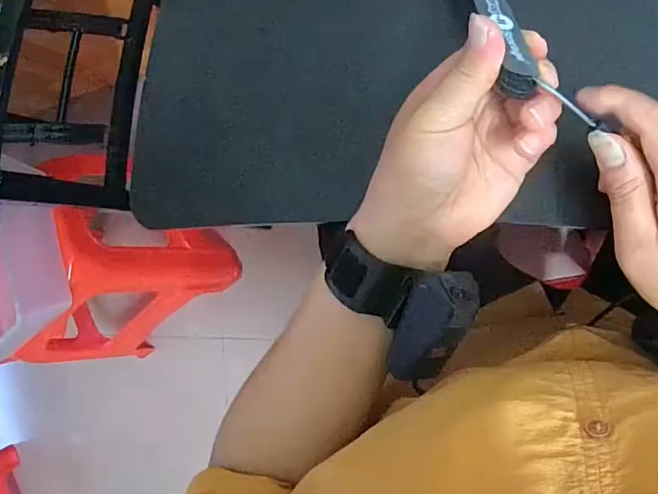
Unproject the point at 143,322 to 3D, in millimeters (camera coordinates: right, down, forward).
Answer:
(-420, 143, 1086)

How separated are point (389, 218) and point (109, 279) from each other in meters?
0.82

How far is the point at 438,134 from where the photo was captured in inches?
9.61

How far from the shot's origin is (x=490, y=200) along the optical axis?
27.2 cm

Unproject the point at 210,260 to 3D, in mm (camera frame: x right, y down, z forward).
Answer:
(-253, 20, 1072)

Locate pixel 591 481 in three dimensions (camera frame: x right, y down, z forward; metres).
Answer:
(0.115, 0.106, 0.193)

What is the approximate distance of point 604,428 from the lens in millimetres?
210

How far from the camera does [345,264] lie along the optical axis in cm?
28.3

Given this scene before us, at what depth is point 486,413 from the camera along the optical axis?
23.2cm

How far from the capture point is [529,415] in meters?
0.23

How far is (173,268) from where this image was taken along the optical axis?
3.369 feet

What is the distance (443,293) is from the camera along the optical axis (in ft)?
0.82

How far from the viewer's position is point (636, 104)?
20.0 cm
